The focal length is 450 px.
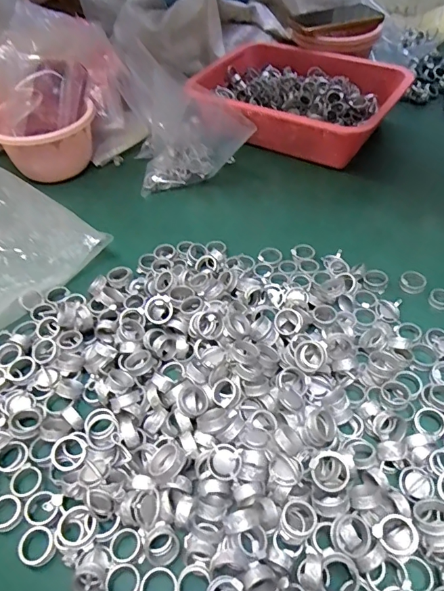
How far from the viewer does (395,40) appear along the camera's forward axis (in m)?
0.901

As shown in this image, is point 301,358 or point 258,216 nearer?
point 301,358

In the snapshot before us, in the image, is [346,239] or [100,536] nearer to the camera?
[100,536]

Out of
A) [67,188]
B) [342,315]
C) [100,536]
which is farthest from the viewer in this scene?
[67,188]

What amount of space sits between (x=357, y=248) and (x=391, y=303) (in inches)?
3.97

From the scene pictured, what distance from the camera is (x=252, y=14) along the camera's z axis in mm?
768

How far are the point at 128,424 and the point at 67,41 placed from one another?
597 millimetres

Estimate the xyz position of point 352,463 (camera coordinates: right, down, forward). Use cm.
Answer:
(9.9, 12.7, 34.3)

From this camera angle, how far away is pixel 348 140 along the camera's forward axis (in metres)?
0.622

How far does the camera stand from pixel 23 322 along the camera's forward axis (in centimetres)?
47.6

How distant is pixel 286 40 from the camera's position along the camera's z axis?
2.686 feet

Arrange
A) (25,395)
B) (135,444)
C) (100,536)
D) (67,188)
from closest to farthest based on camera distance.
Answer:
(100,536), (135,444), (25,395), (67,188)

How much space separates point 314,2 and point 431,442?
31.86 inches

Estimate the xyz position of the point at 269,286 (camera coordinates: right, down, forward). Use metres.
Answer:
(0.051, -0.010, 0.487)

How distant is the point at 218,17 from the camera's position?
0.738 metres

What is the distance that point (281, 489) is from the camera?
33.5 centimetres

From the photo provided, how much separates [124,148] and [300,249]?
13.44 inches

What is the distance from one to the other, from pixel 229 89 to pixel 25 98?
1.005 feet

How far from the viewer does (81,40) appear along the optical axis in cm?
70.5

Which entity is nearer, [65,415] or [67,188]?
[65,415]

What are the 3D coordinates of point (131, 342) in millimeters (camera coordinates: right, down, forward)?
(-86, 45, 429)

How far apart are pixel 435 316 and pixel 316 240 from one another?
16.2 centimetres

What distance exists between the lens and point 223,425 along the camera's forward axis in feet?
1.182
